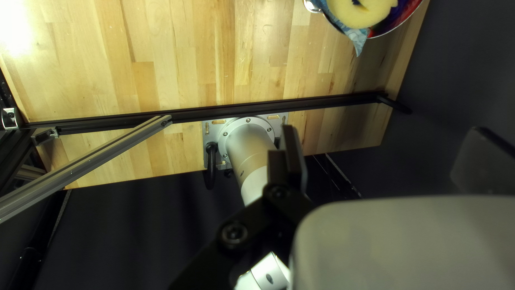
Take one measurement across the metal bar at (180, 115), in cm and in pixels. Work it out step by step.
Actual size ~ 65.2 cm
Endpoints: (56, 127), (386, 97)
Size in the image = sqrt((386 - 56)**2 + (127 - 97)**2) = 331 px
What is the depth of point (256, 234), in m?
0.093
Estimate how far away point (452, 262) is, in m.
0.062
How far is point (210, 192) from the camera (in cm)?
87.0
